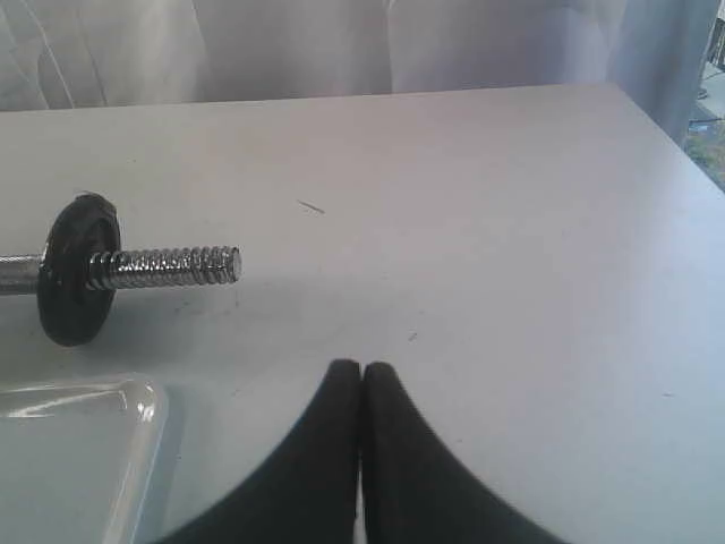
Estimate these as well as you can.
which is deeper the point at x=536, y=147 or the point at x=134, y=117
Of the point at x=536, y=147 and the point at x=134, y=117, the more remote from the camera is the point at x=134, y=117.
I want to know how far the point at x=404, y=376 is from the camera. [centimetres]
The estimated depth of the point at x=404, y=376 from the camera is 33.8 centimetres.
Give the 3D distance separating the point at x=412, y=32 and the point at x=404, y=376. [centimetres]
As the crow flies, the point at x=412, y=32 to the point at x=404, y=376 is 51.2 centimetres.
what is distance between the point at x=296, y=246 and the point at x=393, y=319
[centimetres]
The real-world distance between the point at x=296, y=246 and the point at x=393, y=319 is approximately 12.2 centimetres.
Report the point-to-point distance between the point at x=193, y=223 and the point at x=134, y=117. [centimetres]
The 3D distance between the point at x=193, y=223 and the point at x=134, y=117 comes to 31.4 centimetres.
Estimate the camera's range to the point at x=296, y=246. [centimetres]
Looking through the camera, the point at x=296, y=246 is about 46.2 centimetres away.
Let me know the depth of the point at x=412, y=32. [centimetres]
In camera coordinates, the point at x=412, y=32 has a depth of 71.0 centimetres.
